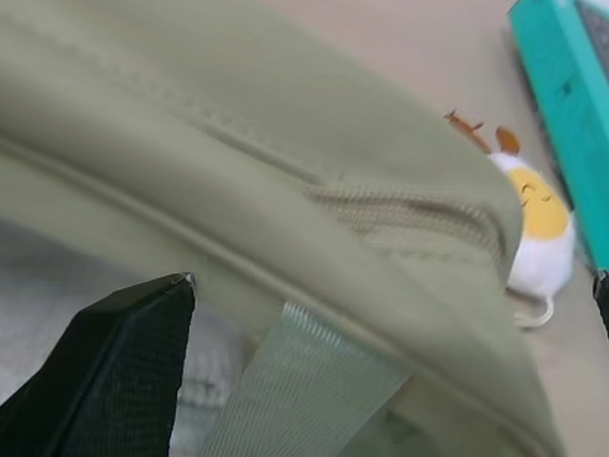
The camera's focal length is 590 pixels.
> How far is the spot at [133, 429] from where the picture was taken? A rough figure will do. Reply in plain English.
Seen from the camera, the spot at [133, 429] lies at a depth of 8 cm.
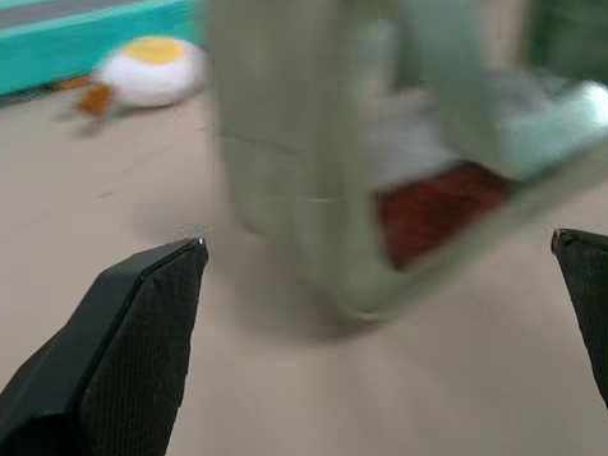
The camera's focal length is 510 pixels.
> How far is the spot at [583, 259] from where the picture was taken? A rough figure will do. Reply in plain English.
Seen from the camera, the spot at [583, 259] lies at a depth of 9 cm.
